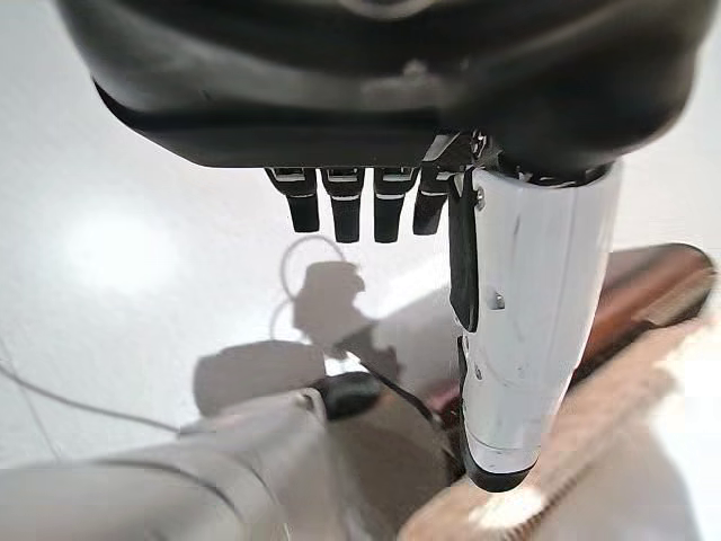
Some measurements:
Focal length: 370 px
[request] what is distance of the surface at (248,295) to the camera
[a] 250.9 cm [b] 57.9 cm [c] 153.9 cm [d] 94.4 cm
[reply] [b] 57.9 cm
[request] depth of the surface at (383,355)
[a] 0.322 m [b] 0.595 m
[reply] [b] 0.595 m
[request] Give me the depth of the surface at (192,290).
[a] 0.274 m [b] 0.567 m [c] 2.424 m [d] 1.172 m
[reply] [b] 0.567 m
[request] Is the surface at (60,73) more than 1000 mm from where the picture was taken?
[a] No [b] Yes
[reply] [a] No
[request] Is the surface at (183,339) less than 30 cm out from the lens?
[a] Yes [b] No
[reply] [b] No
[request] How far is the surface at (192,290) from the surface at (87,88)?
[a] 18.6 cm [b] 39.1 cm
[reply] [b] 39.1 cm
